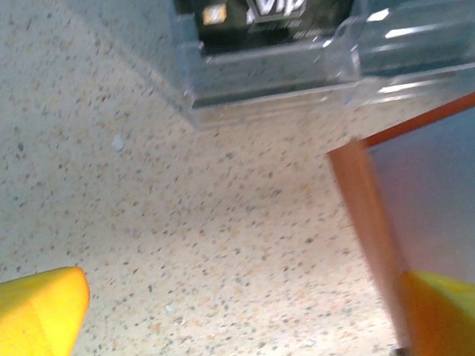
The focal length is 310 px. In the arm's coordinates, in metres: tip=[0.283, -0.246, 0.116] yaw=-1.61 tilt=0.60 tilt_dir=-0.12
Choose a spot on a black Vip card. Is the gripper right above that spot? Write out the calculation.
Black Vip card: pixel (260, 6)
Going straight down, the gripper lands at: (233, 247)
Error right in the picture ≈ 0.013 m
Error up in the picture ≈ 0.127 m
Picture right, in the arm's axes = (cos(yaw), sin(yaw)) = (cos(-1.61), sin(-1.61)) = (-0.039, -0.999)
Picture up, in the arm's axes = (-sin(yaw), cos(yaw)) = (0.999, -0.039)
Move = error right × picture right + error up × picture up = 0.013 × (-0.039, -0.999) + 0.127 × (0.999, -0.039) = (0.126, -0.018) m
Goal = tip + move = (0.283, -0.246) + (0.126, -0.018) = (0.409, -0.264) m
Length of the move = √(0.126² + (-0.018)²) = 0.127 m
Lined up (within 0.02 m)? 0.127 ≥ 0.02, so no
